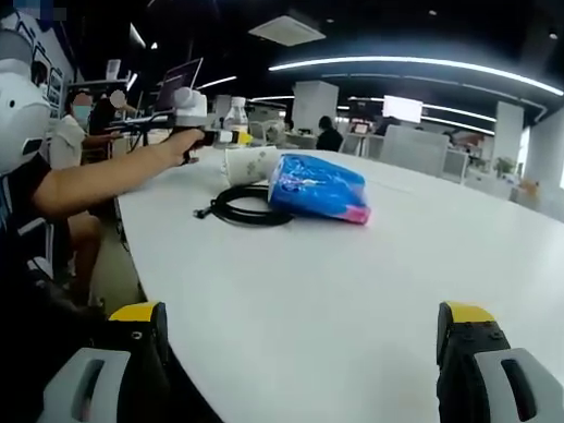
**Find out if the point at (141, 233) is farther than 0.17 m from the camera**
Yep

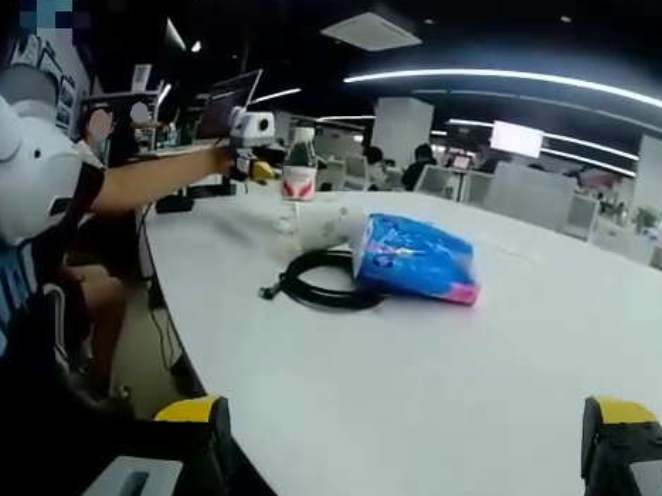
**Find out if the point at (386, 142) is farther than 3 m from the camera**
Yep

